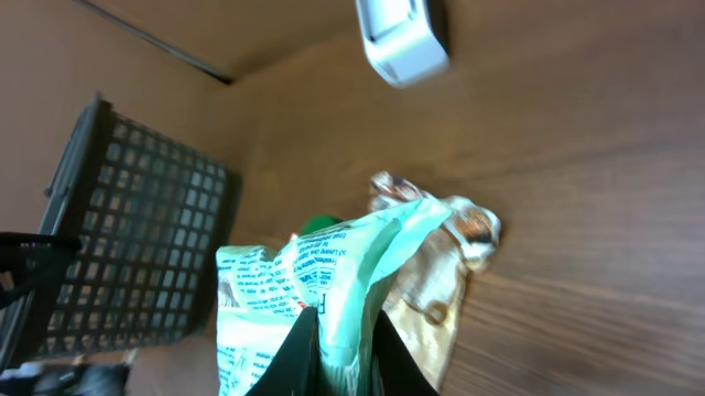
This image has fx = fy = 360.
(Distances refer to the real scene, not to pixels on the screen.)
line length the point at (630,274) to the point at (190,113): 103 centimeters.
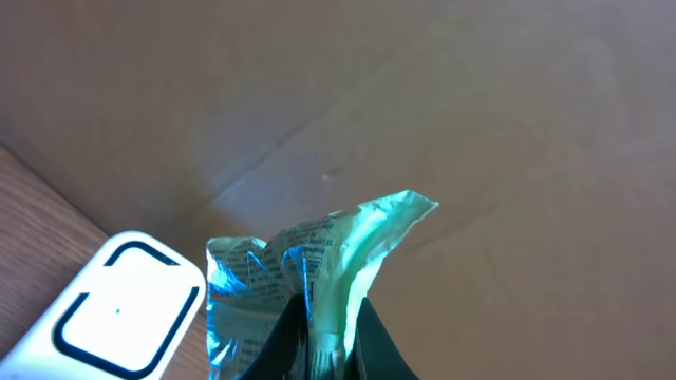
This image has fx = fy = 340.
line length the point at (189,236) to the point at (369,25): 24 centimeters.
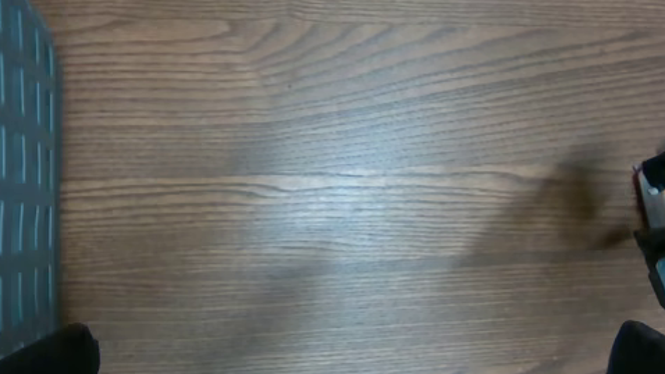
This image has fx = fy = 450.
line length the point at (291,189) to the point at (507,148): 18 centimeters.
